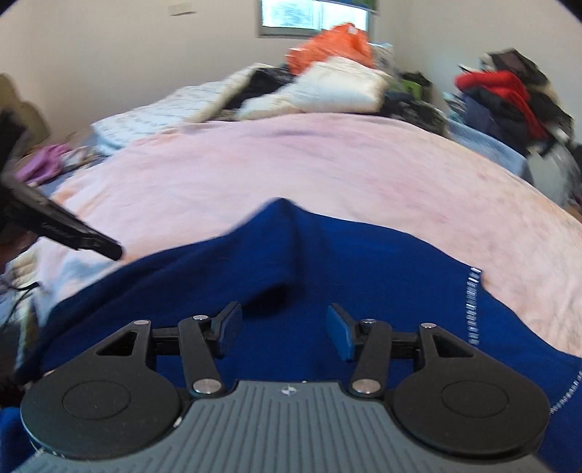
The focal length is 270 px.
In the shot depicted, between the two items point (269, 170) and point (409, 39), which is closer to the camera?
point (269, 170)

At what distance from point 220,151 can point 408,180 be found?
36.3 centimetres

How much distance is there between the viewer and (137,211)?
364 millimetres

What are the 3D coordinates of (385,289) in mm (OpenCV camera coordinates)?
(91, 42, 239)

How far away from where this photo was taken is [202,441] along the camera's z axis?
0.127 feet

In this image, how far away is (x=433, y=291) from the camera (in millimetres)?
237

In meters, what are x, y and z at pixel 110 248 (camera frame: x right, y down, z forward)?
(-0.184, 0.005, 0.238)

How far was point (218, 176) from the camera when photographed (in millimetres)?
433

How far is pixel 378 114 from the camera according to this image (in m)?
0.739

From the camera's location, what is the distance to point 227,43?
158.5cm

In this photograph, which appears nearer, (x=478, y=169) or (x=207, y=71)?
(x=478, y=169)

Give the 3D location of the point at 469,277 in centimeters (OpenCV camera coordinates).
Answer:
(20.2, 3.7, 25.1)

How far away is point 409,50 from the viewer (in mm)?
2107

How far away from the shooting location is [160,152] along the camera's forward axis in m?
0.533

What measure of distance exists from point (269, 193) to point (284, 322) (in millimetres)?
225

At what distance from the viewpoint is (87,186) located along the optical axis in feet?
1.347

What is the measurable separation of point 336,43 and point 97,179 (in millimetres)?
1053

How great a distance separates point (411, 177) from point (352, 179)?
0.116 m

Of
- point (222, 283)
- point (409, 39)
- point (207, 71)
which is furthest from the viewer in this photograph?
point (409, 39)

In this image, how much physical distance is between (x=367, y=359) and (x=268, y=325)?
0.501 feet

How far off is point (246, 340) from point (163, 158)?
0.455 meters

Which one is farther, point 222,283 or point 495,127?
point 495,127

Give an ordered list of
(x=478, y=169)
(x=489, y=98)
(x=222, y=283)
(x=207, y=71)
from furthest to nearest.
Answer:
(x=207, y=71)
(x=489, y=98)
(x=478, y=169)
(x=222, y=283)
